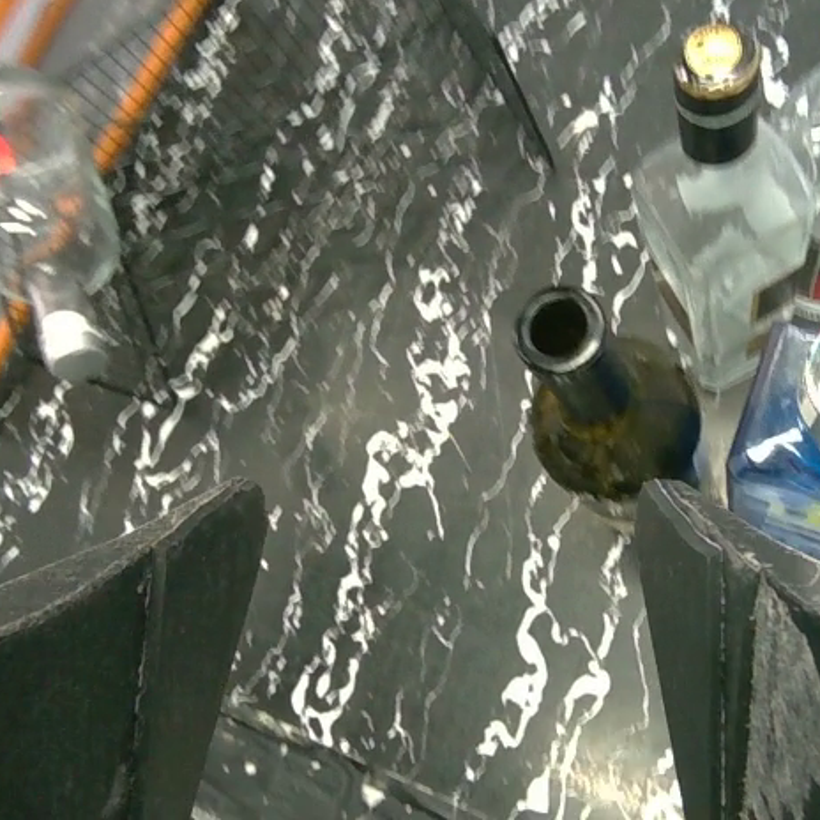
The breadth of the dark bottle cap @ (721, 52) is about 28mm.
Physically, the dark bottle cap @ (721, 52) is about 50mm in length.
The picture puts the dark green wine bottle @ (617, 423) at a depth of 294mm.
